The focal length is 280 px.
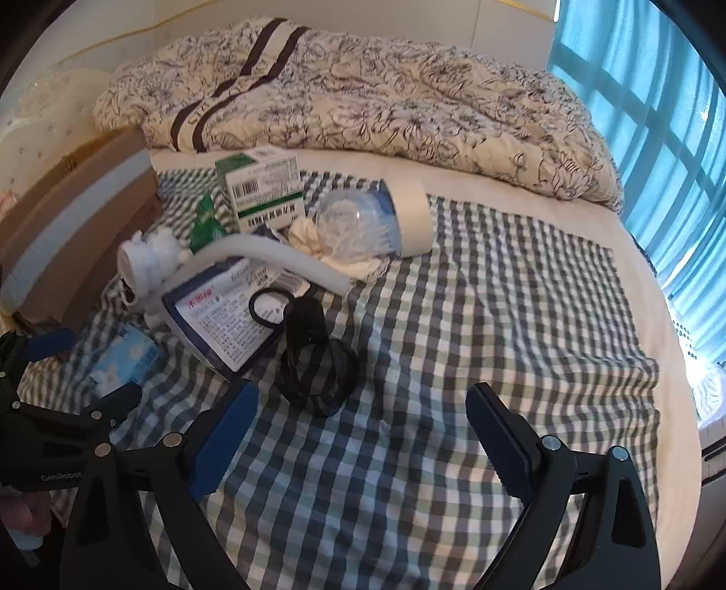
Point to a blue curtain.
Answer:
[658,114]

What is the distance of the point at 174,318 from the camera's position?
156 mm

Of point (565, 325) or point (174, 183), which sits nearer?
point (565, 325)

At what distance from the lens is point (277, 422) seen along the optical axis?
0.177m

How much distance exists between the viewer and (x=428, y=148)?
0.411 m

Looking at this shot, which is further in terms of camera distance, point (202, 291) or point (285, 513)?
point (202, 291)

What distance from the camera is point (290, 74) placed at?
1.956 feet

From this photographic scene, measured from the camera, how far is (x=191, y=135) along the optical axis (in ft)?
1.520

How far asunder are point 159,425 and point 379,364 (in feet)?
0.570

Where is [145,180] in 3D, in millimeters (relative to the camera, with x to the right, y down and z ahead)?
(-293, -167, 265)

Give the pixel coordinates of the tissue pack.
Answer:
(123,359)

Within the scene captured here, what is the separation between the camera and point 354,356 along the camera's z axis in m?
0.210

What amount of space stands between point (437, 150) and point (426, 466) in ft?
1.480

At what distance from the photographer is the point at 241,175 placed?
22.5 cm

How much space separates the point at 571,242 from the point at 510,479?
385 millimetres

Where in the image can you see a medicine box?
(263, 191)

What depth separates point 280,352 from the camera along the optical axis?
0.209 m

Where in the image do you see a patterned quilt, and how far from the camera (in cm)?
[363,105], 42.1 cm

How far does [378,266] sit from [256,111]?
0.478 m

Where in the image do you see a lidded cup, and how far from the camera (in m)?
(386, 218), 0.223 m

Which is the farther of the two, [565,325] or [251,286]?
[565,325]

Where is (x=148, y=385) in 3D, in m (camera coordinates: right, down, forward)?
(-0.175, 0.065, 0.172)
